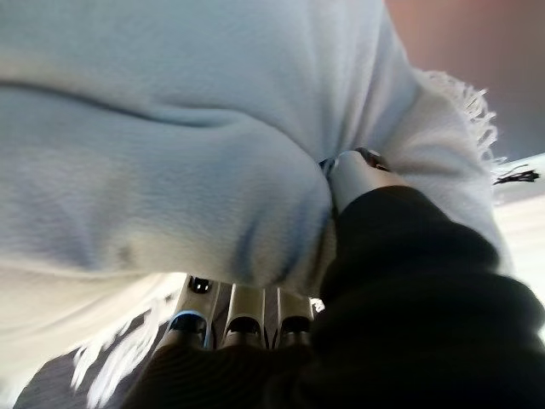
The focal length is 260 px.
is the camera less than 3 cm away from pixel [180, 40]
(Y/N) N.
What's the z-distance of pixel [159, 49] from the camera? 7 cm, roughly.
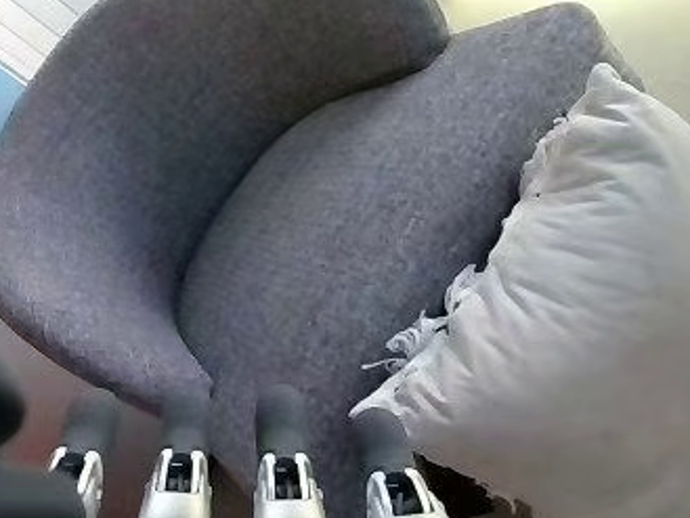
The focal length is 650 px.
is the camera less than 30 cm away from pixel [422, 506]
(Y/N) Y.
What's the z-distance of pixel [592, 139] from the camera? 66 cm, roughly.
